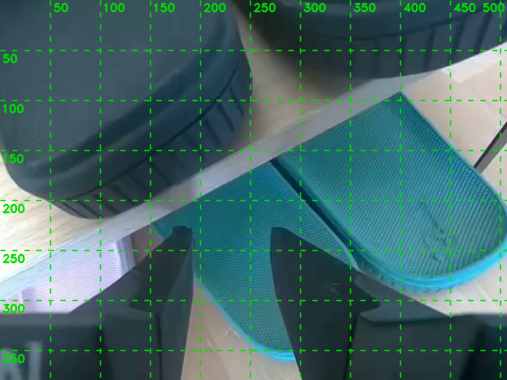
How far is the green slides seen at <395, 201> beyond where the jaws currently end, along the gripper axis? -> 91 millimeters from the fingertips.
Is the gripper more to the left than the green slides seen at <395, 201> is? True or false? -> True.
